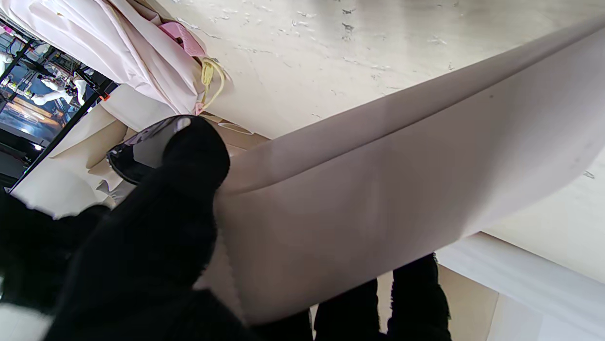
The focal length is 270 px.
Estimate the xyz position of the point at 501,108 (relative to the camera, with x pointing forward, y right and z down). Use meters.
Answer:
(0.113, 0.083, -0.026)

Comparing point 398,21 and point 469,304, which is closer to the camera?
point 398,21

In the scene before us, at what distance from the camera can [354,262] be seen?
0.333 ft

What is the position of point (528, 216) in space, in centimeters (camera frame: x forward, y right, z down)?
(31.3, 26.1, 5.3)

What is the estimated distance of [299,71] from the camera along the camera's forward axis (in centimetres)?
30.7

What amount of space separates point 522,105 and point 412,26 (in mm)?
96

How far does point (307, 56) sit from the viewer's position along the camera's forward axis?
0.898ft

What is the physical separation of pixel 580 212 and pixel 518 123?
226 mm

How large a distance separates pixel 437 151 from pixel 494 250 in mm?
402

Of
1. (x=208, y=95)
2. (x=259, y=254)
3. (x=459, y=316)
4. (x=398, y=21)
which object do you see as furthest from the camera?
(x=208, y=95)

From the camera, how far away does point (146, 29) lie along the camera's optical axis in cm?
36.3

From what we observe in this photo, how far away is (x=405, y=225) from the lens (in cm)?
10.7

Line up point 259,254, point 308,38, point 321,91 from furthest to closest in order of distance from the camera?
point 321,91, point 308,38, point 259,254

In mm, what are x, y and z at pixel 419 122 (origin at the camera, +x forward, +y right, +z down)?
(108, 46, -19)

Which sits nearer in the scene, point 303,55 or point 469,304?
point 303,55

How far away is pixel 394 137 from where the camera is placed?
0.347ft

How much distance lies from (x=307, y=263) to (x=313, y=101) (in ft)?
0.947

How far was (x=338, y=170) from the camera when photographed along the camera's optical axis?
0.333ft

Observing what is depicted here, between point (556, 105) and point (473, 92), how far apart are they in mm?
43

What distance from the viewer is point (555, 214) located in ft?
0.917

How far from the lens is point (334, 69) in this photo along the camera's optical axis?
26.8cm

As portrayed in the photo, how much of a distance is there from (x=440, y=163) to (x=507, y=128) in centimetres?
3.5
